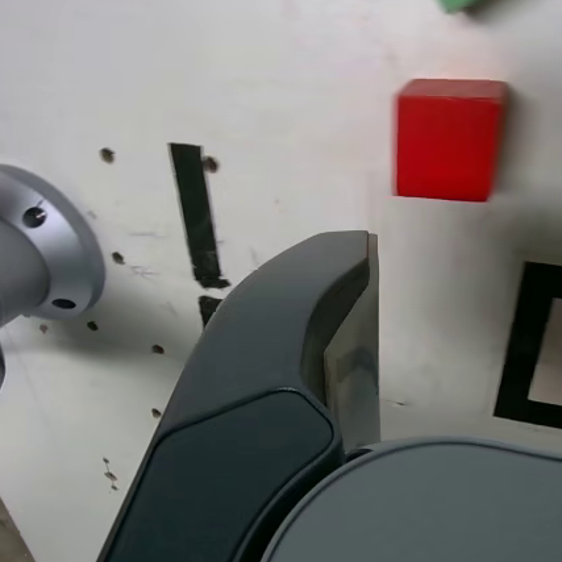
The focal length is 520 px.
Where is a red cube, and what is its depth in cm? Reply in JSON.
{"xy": [449, 120], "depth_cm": 18.9}
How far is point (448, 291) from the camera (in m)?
0.276
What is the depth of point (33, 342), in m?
0.389
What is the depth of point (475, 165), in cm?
19.6
